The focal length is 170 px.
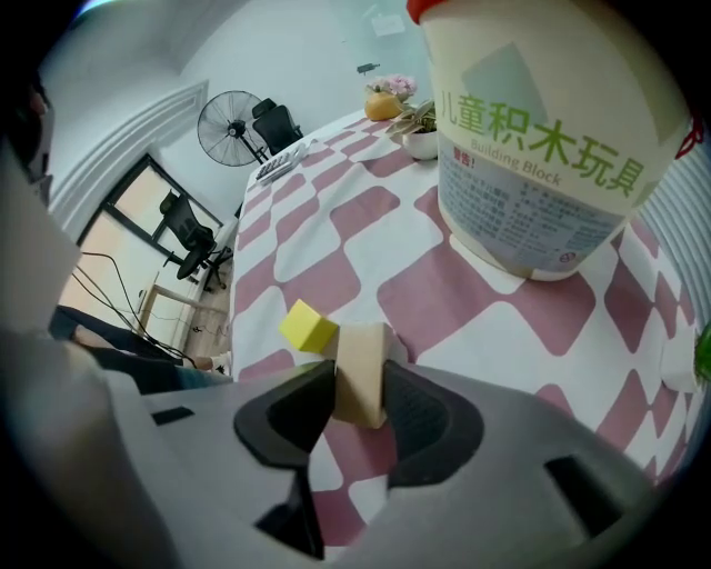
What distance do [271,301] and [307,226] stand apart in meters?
0.111

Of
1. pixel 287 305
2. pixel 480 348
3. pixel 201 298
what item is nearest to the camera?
pixel 480 348

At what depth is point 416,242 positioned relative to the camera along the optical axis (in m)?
0.150

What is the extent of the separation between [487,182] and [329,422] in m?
0.198

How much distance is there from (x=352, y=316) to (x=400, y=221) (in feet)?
0.353

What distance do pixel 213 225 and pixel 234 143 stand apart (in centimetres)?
162.7

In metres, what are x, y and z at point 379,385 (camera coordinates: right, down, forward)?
(0.013, 0.061, 0.087)

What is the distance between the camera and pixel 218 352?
1244 millimetres

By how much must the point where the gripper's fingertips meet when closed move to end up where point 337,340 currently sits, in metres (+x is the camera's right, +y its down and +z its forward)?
(-0.010, -0.001, 0.030)

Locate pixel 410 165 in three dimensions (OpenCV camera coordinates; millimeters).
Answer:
(76, -165, 206)

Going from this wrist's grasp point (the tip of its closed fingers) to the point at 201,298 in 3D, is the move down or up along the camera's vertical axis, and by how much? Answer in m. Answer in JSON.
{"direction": "down", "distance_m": 0.200}

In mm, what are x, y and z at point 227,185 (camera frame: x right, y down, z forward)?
(-2175, -1586, 2149)

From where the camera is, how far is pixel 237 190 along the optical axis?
2339mm

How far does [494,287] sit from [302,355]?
171 millimetres

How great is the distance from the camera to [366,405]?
8.5 centimetres

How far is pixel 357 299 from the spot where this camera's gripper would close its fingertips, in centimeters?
5.3

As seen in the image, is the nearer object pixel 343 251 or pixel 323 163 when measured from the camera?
pixel 343 251

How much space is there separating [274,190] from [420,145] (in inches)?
12.15

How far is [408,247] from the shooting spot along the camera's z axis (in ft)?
0.494

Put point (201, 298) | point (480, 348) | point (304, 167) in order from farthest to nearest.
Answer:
point (201, 298) > point (304, 167) > point (480, 348)

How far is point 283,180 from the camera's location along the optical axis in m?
0.338

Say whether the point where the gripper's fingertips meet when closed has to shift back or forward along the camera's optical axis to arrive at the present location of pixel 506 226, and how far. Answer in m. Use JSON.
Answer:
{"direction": "back", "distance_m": 0.024}

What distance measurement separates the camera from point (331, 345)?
0.442ft

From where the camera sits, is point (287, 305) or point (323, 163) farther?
point (323, 163)

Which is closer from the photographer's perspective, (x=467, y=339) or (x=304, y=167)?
(x=467, y=339)

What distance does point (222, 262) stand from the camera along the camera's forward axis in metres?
1.815

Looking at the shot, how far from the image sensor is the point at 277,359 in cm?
14.4
